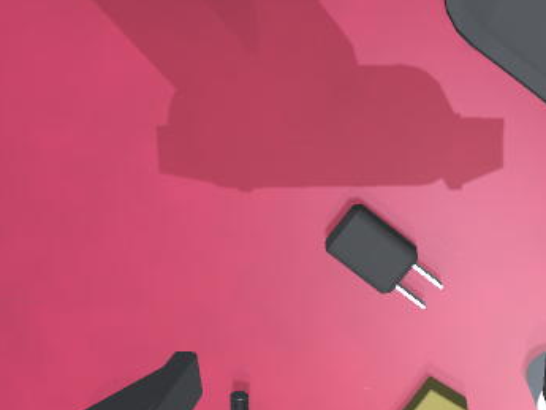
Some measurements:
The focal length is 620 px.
1. What's the distance to point (350, 72) from the camera position? Round it. Tell me briefly.
Estimated at 11 inches.
2. depth of the charger located at (375, 252)
Round it. Tell me briefly.
11 inches or so.
3. Say the depth of point (542, 21). Round it. Tell me briefly.
I'd say 10 inches.
4. Please tell me the depth of point (73, 78) as seen from the camera. Round it. Tell me briefly.
About 12 inches from the camera.
5. how far away is the charger located at (375, 252) from point (73, 78)
Round it. Tell me briefly.
I'd say 7 inches.
6. If I'm looking through this camera, how far away is point (464, 81)? Round it. Tell me briefly.
Roughly 10 inches.
7. I want to know how far point (383, 369) is from the camera. Round it. Tell me briefly.
It's roughly 12 inches from the lens.
